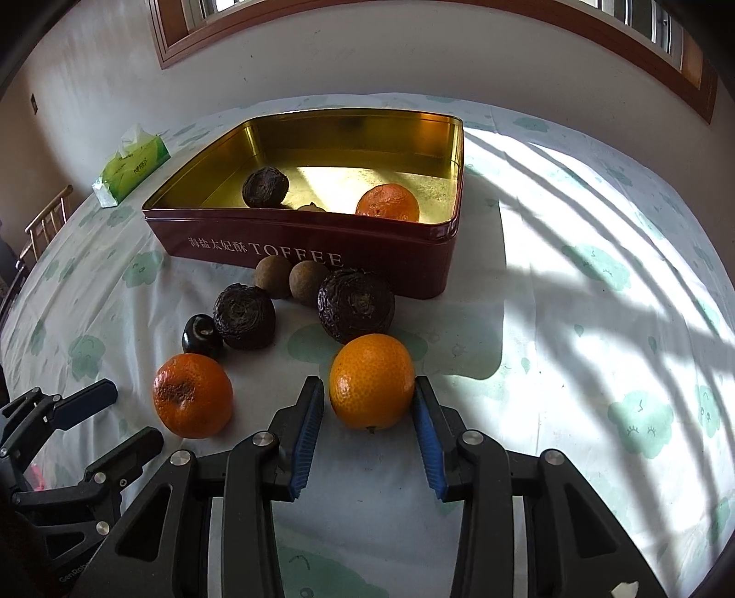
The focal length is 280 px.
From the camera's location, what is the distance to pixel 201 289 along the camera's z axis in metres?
0.17

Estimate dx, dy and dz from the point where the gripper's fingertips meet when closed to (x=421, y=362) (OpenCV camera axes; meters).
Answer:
(0.026, -0.012, 0.005)

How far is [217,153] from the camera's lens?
0.746ft

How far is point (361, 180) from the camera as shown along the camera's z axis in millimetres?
226

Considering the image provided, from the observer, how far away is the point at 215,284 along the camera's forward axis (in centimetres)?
17.3

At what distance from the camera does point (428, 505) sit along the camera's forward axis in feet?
0.32

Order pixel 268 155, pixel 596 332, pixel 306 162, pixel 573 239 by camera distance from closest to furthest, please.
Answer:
pixel 596 332
pixel 573 239
pixel 306 162
pixel 268 155

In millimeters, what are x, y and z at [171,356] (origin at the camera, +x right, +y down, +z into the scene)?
(-121, 27, 144)

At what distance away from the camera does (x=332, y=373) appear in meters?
0.11

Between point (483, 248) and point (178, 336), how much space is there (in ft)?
0.69

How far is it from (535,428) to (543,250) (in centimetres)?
12.7

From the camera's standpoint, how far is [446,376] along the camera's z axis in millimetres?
129

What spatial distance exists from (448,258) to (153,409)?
0.612 ft

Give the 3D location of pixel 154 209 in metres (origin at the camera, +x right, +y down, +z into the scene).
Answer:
(-0.154, -0.074, 0.153)

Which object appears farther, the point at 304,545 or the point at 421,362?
the point at 421,362

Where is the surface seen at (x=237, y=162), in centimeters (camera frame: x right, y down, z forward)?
(-14.5, -16.8, 26.1)

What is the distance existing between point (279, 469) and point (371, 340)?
0.199 feet

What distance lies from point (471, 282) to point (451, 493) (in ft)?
0.41

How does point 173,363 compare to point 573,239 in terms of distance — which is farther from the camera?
point 573,239

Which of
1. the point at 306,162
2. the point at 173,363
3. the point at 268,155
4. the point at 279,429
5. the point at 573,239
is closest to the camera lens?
the point at 279,429

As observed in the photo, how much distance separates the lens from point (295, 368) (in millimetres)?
137

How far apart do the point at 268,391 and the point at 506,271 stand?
0.15 meters

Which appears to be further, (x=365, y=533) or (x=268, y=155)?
(x=268, y=155)

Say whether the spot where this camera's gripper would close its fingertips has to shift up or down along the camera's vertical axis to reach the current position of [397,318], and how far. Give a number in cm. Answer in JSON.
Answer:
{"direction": "up", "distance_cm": 3.3}

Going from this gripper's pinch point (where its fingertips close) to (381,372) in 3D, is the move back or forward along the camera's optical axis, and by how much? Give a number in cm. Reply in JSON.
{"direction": "back", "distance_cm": 2.9}

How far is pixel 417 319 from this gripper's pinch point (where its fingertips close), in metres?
0.05

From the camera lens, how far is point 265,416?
0.12 metres
